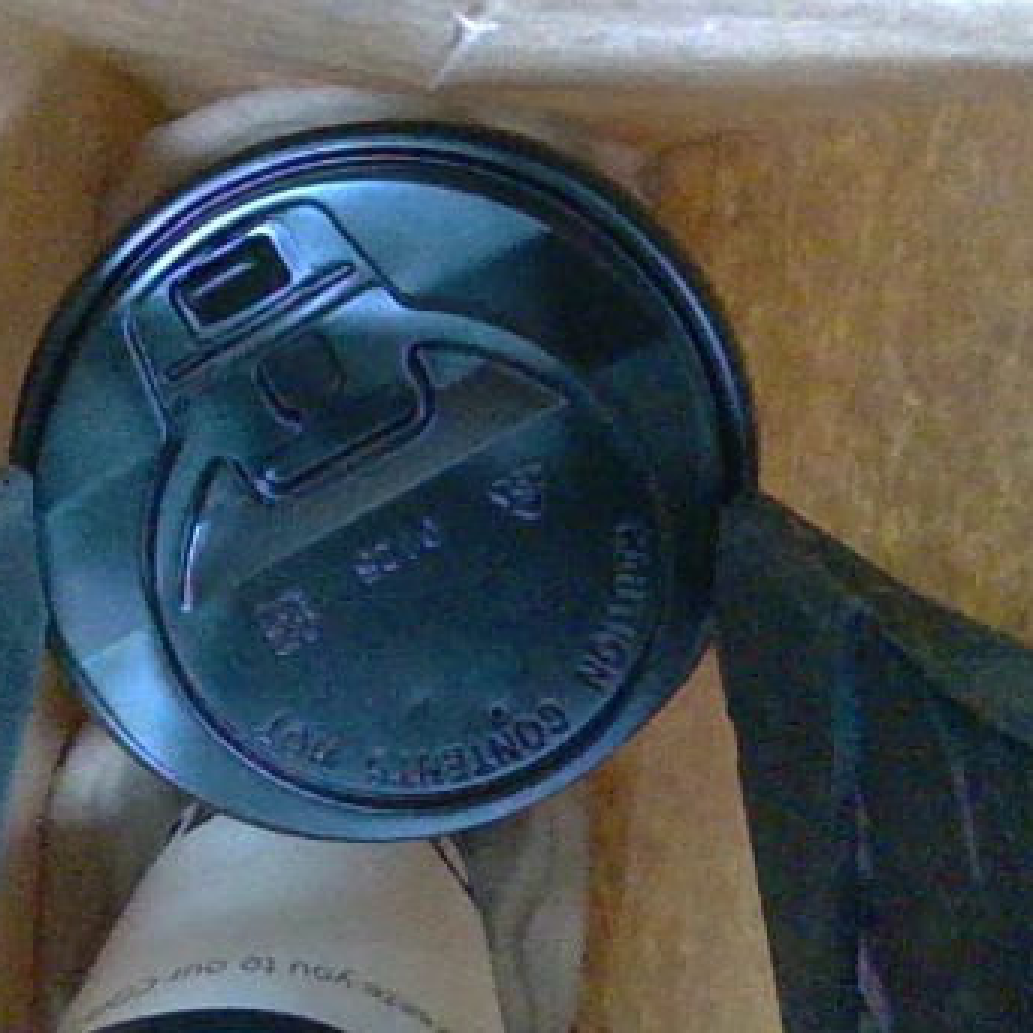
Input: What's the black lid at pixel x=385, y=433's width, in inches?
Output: 3 in
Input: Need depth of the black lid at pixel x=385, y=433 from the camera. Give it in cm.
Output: 13 cm
